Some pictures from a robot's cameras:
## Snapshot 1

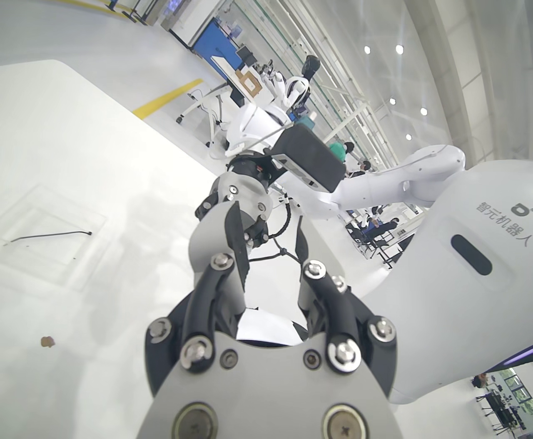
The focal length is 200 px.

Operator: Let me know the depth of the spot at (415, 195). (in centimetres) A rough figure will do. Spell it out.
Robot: forty-four centimetres
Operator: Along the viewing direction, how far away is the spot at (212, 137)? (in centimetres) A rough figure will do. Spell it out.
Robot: two hundred twenty-seven centimetres
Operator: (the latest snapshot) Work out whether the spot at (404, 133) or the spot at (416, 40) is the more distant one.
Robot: the spot at (404, 133)
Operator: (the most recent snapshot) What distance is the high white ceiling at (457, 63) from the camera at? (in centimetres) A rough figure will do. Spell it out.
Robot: three hundred twenty-one centimetres
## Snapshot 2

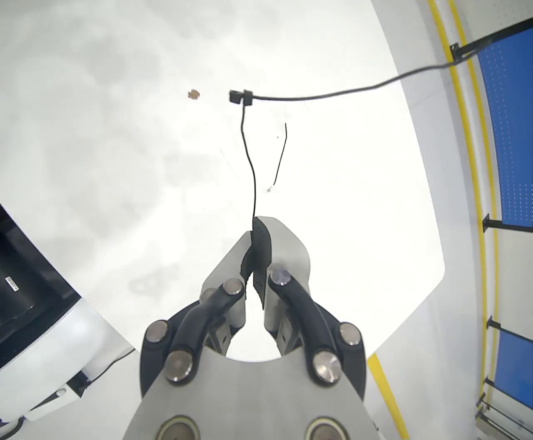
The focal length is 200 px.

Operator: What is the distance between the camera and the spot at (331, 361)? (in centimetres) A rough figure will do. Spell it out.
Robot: six centimetres
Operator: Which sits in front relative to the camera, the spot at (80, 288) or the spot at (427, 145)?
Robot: the spot at (80, 288)
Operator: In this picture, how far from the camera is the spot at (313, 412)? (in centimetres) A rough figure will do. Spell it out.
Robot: five centimetres
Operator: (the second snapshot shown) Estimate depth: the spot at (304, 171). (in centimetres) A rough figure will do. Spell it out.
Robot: thirty-one centimetres
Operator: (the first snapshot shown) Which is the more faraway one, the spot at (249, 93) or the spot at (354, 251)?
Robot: the spot at (354, 251)
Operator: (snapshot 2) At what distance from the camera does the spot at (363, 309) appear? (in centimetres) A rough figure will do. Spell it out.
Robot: forty centimetres
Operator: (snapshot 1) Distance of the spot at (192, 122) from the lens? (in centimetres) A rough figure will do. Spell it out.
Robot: two hundred thirty-eight centimetres
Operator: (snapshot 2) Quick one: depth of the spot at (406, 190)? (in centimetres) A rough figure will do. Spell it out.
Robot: forty centimetres
